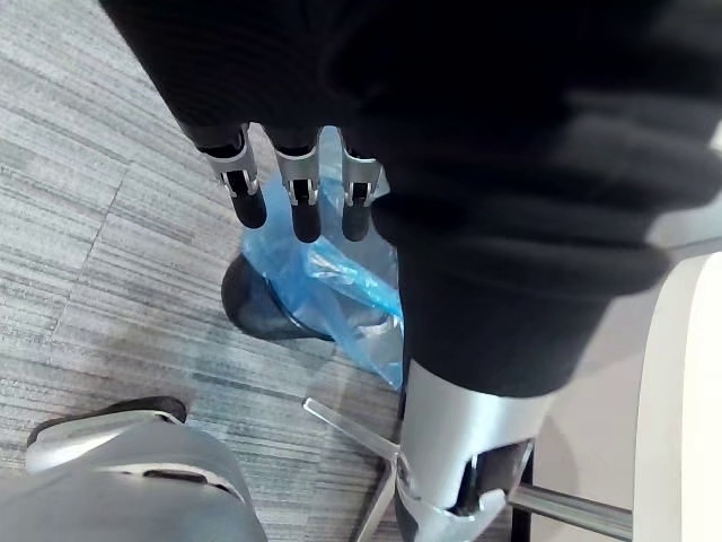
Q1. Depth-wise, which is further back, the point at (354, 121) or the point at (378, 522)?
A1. point at (378, 522)

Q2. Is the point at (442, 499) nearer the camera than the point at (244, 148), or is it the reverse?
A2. point at (442, 499)

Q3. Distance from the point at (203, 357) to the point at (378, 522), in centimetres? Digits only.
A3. 45.3

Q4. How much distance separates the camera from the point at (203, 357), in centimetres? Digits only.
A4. 56.5

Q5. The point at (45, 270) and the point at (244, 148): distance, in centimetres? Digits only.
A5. 53.3

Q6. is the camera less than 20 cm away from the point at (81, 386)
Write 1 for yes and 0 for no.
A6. 0

